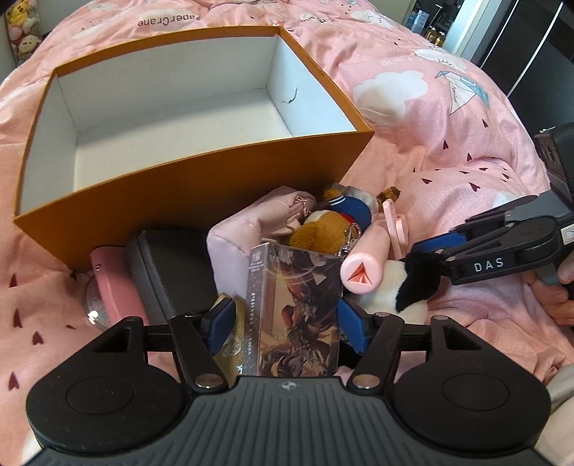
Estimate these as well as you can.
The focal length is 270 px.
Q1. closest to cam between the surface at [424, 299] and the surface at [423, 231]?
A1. The surface at [424, 299]

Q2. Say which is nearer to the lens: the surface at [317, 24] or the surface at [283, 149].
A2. The surface at [283, 149]

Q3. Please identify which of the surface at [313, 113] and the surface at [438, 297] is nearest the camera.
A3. The surface at [438, 297]

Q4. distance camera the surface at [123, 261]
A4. 194 mm

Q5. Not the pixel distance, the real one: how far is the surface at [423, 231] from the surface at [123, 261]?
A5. 303 mm

